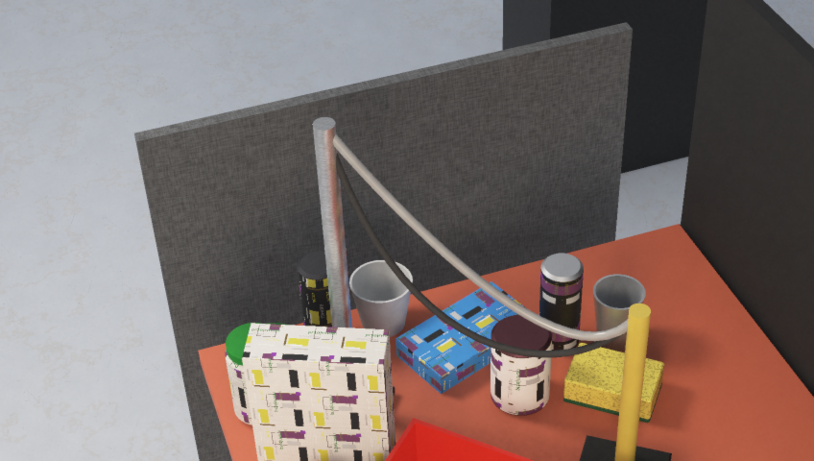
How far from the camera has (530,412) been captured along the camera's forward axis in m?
1.741

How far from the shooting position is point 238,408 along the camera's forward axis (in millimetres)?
1737

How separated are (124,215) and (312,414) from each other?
5.784ft

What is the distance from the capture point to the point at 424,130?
202.1 centimetres

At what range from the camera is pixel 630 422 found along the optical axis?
1609mm

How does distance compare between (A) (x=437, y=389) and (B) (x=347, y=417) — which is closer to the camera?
(B) (x=347, y=417)

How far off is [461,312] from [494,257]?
1.303ft

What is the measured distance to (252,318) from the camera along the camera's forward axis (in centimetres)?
213.5

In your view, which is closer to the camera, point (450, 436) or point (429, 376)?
point (450, 436)

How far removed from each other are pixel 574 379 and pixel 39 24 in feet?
8.551

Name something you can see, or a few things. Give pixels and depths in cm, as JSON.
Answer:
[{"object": "can", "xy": [519, 373], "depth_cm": 169.3}, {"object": "cup", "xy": [380, 289], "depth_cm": 188.4}]

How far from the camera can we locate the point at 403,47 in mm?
3759

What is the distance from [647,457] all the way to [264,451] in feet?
1.487

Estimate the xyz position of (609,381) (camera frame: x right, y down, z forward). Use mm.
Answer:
(248, 186, 1732)

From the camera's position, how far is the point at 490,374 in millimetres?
1742

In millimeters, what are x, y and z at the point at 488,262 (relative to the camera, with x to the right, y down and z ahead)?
(128, 51, 2230)

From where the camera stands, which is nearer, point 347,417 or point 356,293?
point 347,417

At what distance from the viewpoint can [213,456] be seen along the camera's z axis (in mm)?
2295
